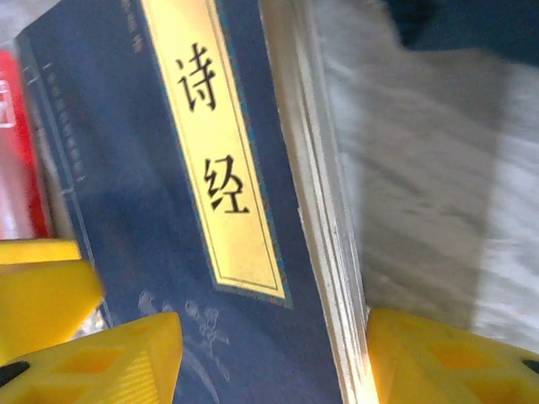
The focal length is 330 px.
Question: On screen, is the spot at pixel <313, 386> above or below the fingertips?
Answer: In the photo, the spot at pixel <313, 386> is below the fingertips.

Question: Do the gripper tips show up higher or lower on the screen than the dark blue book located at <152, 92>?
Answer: The gripper tips are lower in the photo.

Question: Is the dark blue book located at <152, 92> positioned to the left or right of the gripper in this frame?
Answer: Left, I think.

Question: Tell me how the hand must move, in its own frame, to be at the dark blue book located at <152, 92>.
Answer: Shift 3.9 cm left, 5.9 cm up and 4.2 cm forward.

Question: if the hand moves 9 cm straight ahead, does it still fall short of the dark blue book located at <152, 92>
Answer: no

